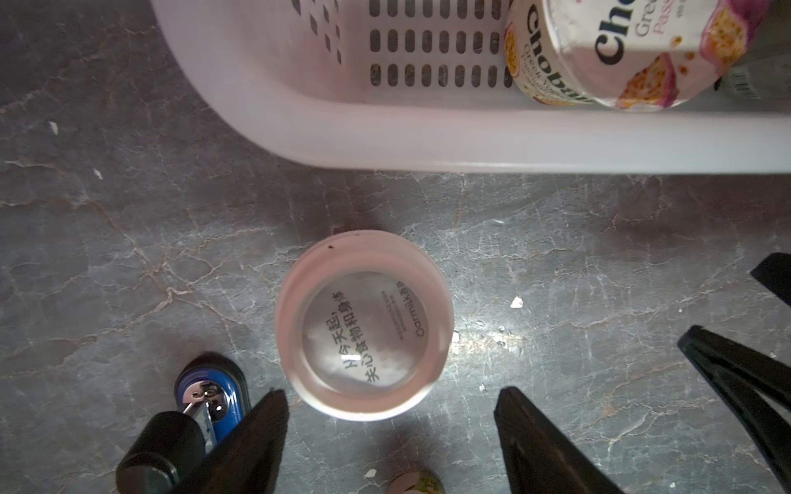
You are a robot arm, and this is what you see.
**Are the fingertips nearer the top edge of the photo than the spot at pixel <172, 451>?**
yes

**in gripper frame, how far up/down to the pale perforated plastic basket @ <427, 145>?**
7.8 centimetres up

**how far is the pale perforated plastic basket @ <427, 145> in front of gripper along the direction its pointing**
0.7 centimetres

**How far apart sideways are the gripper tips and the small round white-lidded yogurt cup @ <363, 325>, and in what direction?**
1.2 centimetres left

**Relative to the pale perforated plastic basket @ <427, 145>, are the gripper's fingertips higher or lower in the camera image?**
lower

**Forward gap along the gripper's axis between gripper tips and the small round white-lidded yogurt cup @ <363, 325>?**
2.6 centimetres

